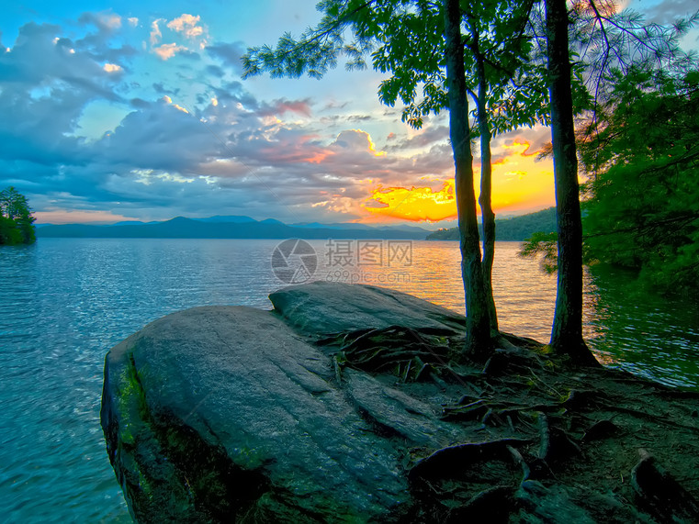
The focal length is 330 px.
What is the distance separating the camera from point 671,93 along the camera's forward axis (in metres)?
7.69

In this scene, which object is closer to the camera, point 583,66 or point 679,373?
point 583,66

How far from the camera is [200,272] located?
44442 mm

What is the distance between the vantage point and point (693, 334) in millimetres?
15132

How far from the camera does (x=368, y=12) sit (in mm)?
8842

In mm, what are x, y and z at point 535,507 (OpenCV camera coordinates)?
(1938, 2569, 3460)

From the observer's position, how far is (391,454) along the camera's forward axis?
4.26m

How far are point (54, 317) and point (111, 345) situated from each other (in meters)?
7.94

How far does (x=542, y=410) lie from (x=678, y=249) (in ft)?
32.0

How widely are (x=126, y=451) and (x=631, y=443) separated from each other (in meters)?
7.73

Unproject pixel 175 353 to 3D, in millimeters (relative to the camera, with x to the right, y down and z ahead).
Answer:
(-3754, 1993, 6985)

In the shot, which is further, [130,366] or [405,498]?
[130,366]

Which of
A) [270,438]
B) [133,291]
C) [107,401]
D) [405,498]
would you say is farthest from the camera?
[133,291]

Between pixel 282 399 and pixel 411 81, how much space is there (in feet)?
34.8

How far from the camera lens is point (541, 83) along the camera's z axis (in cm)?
1012

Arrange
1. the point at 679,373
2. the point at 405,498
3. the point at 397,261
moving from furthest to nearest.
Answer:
the point at 397,261, the point at 679,373, the point at 405,498

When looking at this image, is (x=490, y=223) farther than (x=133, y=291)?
No

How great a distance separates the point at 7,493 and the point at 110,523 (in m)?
2.32

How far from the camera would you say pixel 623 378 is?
7.35 metres

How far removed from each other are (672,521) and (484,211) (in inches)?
349

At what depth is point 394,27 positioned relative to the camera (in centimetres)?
987

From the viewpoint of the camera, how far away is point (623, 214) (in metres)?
25.4

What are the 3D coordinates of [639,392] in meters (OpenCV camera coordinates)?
(5.90, 2.66, 6.78)
